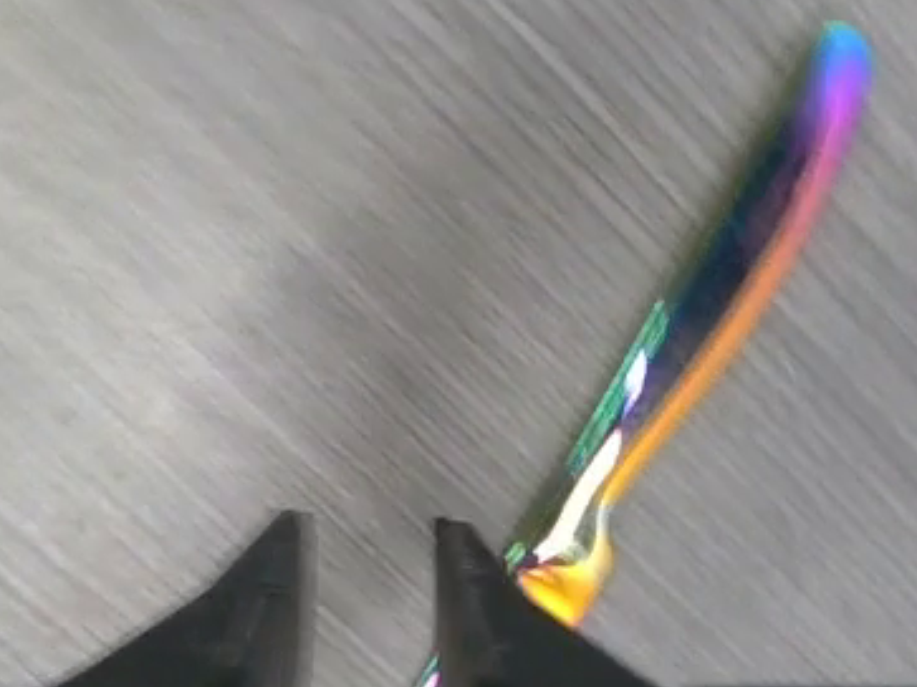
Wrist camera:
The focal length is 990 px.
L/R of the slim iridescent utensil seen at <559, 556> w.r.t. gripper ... right
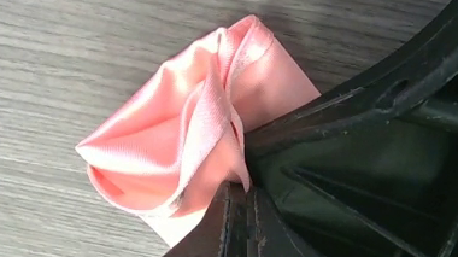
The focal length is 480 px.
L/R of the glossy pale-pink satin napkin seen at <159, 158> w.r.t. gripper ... left
